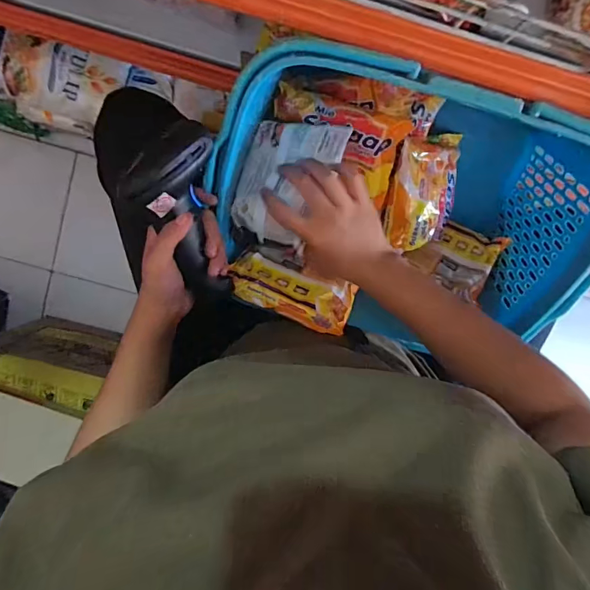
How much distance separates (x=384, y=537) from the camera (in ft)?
0.65

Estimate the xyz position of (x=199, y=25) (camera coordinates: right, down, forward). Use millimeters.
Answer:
(-116, -328, 515)

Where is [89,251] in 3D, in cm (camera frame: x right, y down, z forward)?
(-52.9, -11.3, 109.1)

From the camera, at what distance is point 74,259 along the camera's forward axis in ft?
3.57

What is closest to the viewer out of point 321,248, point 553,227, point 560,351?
point 321,248

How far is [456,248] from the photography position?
582 millimetres

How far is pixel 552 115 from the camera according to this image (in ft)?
1.14

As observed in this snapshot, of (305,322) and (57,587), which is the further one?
(305,322)

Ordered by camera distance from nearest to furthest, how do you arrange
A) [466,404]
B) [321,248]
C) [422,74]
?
[466,404]
[422,74]
[321,248]

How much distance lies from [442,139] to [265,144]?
0.748 feet

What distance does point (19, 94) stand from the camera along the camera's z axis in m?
0.80

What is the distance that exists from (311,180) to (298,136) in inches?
2.68

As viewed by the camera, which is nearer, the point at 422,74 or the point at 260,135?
the point at 422,74

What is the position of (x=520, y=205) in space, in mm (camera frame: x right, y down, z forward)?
(292, -115, 547)

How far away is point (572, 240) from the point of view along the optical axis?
45.0 cm

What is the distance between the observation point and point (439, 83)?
33.6 cm

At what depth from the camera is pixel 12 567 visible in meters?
0.20

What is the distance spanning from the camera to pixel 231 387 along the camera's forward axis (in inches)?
10.66

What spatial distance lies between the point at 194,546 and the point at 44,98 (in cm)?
87.8

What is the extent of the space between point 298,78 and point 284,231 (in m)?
0.20

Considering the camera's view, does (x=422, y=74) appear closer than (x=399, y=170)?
Yes

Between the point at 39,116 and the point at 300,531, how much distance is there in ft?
3.07

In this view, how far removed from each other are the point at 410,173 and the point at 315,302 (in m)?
0.19
